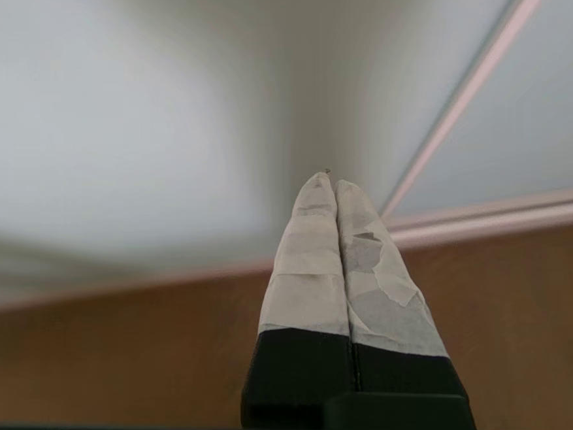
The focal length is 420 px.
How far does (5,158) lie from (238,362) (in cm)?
65.3

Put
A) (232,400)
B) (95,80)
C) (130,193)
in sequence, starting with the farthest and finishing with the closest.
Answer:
(232,400)
(130,193)
(95,80)

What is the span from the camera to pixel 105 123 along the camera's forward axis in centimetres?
26.6

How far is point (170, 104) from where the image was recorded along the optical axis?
265mm

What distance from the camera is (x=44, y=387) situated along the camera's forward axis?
849mm

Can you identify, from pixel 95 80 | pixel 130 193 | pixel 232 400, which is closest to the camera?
pixel 95 80

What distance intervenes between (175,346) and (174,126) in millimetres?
677

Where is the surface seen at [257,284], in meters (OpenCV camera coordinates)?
(-0.061, 0.144, 0.878)

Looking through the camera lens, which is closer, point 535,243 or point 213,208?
point 213,208

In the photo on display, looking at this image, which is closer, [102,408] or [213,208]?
[213,208]

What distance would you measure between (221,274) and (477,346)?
0.531 metres

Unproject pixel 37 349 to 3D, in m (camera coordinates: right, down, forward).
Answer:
(-0.512, 0.276, 0.871)

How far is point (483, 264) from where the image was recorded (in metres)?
0.860

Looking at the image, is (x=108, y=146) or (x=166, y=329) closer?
(x=108, y=146)

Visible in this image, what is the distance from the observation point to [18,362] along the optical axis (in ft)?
2.842

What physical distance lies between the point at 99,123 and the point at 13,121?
0.154ft

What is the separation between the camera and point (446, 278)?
858mm

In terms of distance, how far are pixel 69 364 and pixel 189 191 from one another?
67.0 centimetres

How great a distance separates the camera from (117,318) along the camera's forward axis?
87.9 centimetres

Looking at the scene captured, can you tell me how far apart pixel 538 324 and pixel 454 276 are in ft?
0.604

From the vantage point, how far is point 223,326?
862 mm

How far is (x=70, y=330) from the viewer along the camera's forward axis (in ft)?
2.879

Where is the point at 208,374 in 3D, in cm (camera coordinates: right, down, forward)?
(-15.4, 31.6, 83.8)
